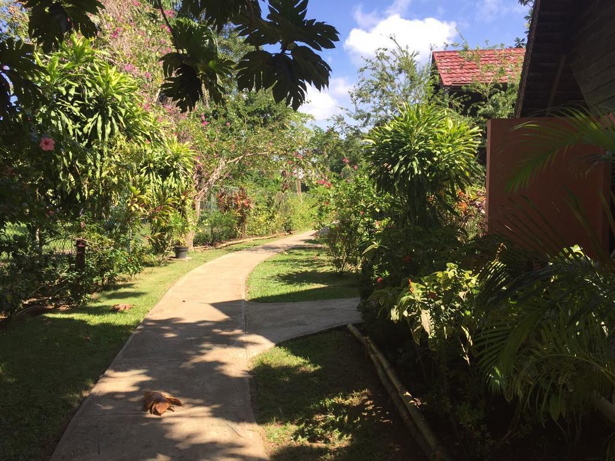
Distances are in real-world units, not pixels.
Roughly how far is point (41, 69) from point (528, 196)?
510cm

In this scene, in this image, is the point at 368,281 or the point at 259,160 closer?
the point at 368,281

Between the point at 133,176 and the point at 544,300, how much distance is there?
7628mm

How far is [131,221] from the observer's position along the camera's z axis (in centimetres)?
943

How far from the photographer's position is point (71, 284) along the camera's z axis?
8.30 m

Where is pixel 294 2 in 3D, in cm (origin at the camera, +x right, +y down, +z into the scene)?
(-7, -116, 257)

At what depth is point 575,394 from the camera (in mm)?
2850

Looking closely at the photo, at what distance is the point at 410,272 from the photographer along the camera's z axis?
5453mm

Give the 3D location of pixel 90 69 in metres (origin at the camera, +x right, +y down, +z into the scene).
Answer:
(-3.19, -2.36, 7.42)

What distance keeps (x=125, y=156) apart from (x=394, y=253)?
5145mm

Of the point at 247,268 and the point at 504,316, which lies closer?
the point at 504,316

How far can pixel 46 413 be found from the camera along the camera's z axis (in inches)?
175

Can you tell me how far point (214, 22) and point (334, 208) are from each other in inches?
365

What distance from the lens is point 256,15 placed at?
3061 millimetres

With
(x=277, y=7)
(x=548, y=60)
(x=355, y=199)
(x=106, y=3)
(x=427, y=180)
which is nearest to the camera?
(x=277, y=7)

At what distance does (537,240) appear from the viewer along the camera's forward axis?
2699 millimetres

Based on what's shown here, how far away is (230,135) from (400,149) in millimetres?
11251

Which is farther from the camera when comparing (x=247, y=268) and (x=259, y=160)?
(x=259, y=160)

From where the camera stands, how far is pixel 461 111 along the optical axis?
52.5ft

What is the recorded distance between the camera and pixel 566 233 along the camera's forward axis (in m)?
5.65

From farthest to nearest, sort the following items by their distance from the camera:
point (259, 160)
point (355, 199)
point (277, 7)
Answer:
1. point (259, 160)
2. point (355, 199)
3. point (277, 7)

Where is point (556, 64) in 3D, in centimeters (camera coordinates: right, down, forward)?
(297, -198, 601)

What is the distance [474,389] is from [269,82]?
8.50 feet
